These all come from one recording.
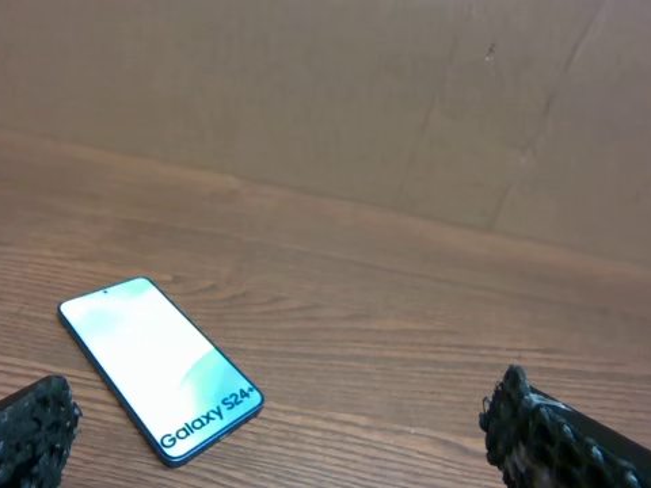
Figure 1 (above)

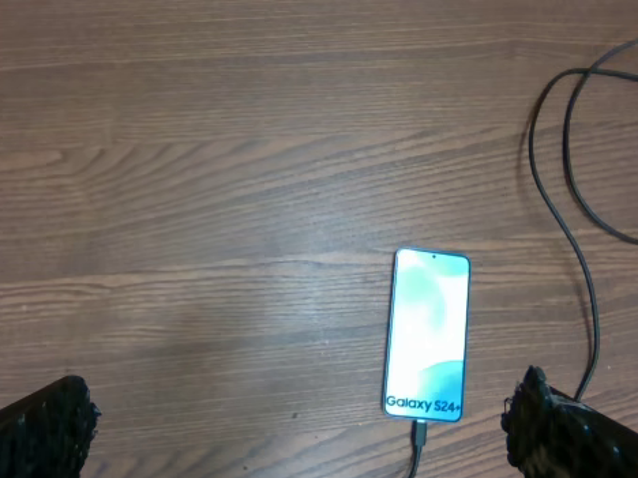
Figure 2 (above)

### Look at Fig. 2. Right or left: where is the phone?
right

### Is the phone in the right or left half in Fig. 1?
left

